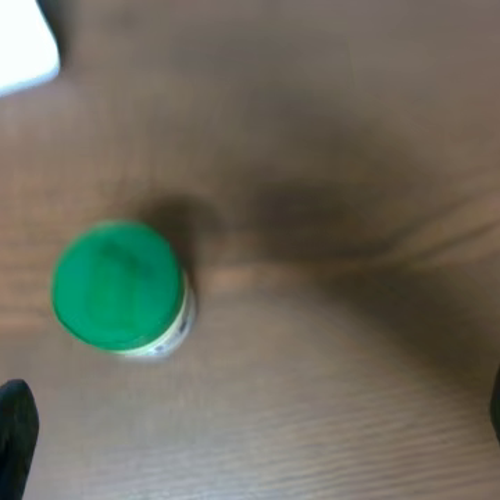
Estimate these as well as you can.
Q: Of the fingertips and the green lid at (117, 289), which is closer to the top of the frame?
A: The green lid at (117, 289).
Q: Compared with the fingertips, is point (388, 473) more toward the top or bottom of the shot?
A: Bottom.
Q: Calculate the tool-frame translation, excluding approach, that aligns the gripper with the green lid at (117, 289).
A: 6.9 cm left, 4.1 cm down.
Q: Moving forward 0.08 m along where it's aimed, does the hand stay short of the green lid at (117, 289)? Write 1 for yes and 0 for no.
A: 1
